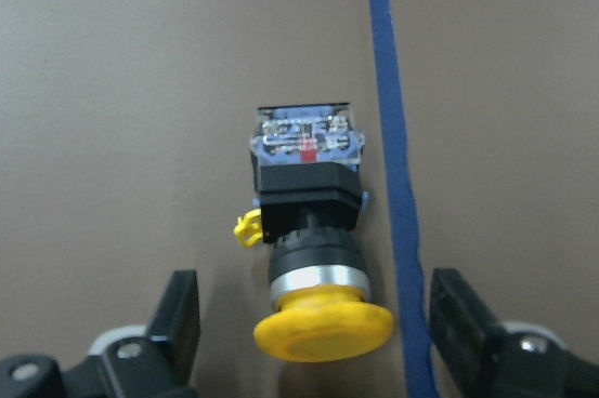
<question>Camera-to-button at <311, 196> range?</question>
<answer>15.2 centimeters</answer>
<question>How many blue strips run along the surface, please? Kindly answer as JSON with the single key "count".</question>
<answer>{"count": 1}</answer>
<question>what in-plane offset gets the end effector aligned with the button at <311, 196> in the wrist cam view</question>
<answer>left: 0.2 centimeters / up: 3.2 centimeters</answer>
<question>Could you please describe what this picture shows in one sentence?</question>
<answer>A yellow mushroom-shaped push button with a black body and a clear-covered contact block lies on a plain grey-brown surface beside a blue strip, with a gripper's dark fingers at the bottom corners.</answer>
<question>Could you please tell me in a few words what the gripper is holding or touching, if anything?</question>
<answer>Nothing; it's open and empty.</answer>
